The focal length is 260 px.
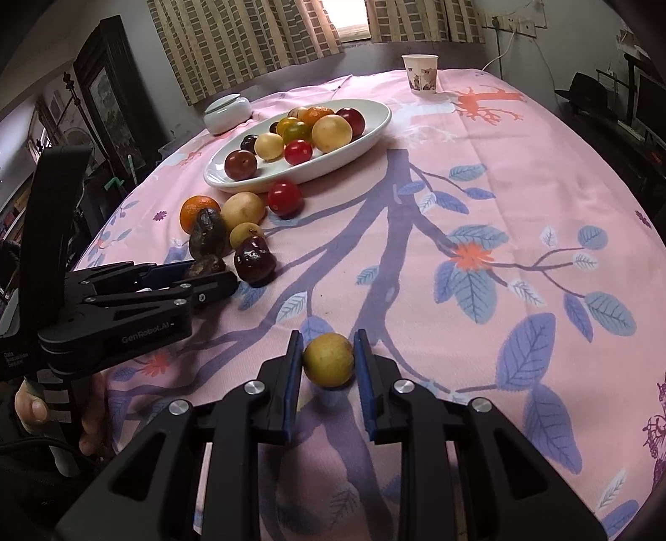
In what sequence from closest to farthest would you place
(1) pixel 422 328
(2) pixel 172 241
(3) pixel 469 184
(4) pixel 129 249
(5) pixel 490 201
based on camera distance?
1. (1) pixel 422 328
2. (5) pixel 490 201
3. (3) pixel 469 184
4. (2) pixel 172 241
5. (4) pixel 129 249

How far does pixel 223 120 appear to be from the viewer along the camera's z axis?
0.550 meters

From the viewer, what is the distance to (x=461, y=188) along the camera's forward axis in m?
0.192

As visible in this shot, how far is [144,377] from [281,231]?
16.4 cm

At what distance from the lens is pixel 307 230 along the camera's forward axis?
20.8cm

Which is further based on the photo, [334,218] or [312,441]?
[334,218]

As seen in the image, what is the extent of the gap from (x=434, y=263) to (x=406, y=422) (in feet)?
0.353

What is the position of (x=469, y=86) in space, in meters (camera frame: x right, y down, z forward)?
(0.282, -0.380, 0.377)

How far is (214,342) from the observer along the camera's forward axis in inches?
6.02

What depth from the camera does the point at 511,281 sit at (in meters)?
0.124

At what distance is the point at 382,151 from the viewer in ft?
0.866

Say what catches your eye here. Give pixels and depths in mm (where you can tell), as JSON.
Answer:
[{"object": "dark round fruit", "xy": [207, 264], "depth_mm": 176}, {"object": "white plate", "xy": [367, 129]}, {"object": "paper cup", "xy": [421, 73], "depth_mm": 362}, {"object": "pink tablecloth", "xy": [481, 200], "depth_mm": 176}]

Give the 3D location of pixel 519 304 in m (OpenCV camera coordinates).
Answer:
(0.101, 0.018, 0.113)

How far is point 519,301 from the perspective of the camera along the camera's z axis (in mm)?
114

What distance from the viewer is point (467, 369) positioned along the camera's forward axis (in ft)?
0.339

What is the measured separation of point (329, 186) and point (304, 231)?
6.4 cm

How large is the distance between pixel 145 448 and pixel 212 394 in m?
0.088

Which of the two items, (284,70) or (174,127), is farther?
(174,127)
